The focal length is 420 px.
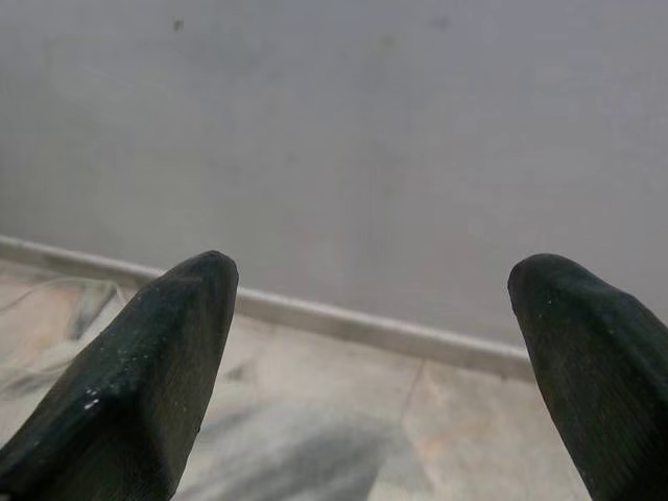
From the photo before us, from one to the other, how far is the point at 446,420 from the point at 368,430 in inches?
6.01

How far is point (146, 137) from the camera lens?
2.656 feet

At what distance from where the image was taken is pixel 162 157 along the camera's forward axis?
2.689 feet

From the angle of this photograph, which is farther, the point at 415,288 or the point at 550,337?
the point at 415,288

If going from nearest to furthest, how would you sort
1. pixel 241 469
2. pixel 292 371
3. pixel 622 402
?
pixel 622 402, pixel 241 469, pixel 292 371

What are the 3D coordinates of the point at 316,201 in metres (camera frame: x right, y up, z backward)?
(-0.031, 0.079, -0.787)

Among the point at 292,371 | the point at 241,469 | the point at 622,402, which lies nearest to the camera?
the point at 622,402

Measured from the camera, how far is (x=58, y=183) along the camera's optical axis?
92.2 centimetres

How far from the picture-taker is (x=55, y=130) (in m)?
0.852

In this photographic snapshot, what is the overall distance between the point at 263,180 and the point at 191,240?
240mm

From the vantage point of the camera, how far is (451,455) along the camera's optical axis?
773mm

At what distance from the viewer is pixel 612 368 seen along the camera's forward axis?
64mm

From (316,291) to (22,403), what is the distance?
0.608 metres

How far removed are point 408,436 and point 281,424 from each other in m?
0.243

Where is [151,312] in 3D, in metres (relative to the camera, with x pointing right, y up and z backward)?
(-0.029, -0.011, -0.066)

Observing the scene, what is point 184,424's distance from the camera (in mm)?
71

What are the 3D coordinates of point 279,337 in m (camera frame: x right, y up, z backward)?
(-0.123, -0.211, -0.960)

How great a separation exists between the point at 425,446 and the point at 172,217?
67.6 cm

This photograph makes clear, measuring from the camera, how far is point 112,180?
34.55 inches

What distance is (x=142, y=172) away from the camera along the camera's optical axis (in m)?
0.847

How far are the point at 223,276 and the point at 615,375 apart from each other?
7.3 cm

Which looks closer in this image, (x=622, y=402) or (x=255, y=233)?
(x=622, y=402)

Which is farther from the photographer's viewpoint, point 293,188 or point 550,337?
point 293,188
